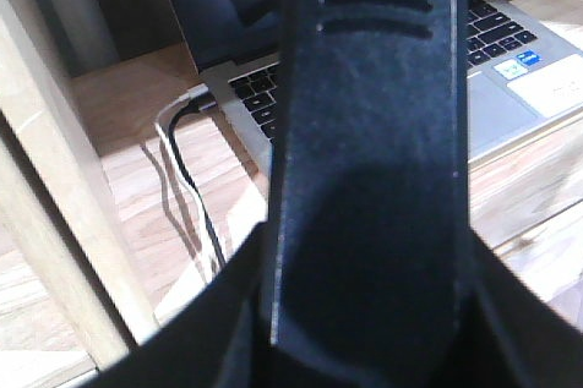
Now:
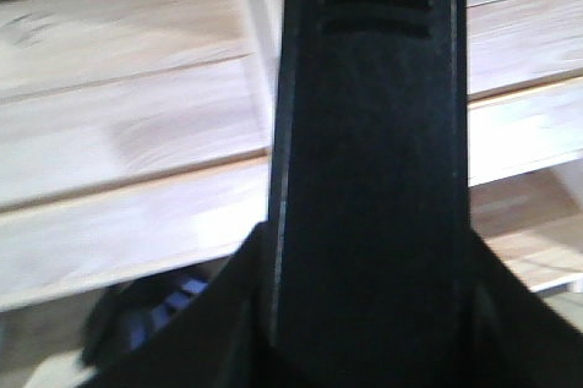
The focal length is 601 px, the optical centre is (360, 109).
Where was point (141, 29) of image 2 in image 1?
out of view
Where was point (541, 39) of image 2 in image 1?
[514, 198]
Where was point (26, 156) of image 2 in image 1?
out of view
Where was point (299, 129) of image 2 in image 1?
moved
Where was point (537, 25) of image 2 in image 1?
[508, 186]
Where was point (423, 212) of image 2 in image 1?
moved
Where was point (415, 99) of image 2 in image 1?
moved
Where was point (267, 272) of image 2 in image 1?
on the gripper
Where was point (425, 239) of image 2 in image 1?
moved
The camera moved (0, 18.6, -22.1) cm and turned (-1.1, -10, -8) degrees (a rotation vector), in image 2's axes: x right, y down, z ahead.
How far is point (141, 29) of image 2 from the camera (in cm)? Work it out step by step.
Same point in image 1: out of view, so can't triangulate
Depth by eye: about 65.2 cm
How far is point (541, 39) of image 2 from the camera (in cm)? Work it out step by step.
Same point in image 1: (514, 198)
Lens distortion: small
Corrected for the turn = (514, 198) rotated by (1.1, 10, 8) degrees = (617, 221)
Parallax in y = 221 - 39 = 182 px
Pixels from centre = 221 - 109 = 112 px
Depth = (focal length * move down - pixels from centre * move ahead) / parallax = (601 * 18.6 - 112 * (-22.1)) / 182 = (11178.6 - (-2475.2)) / 182 = 13653.8 / 182 = 75.0 cm
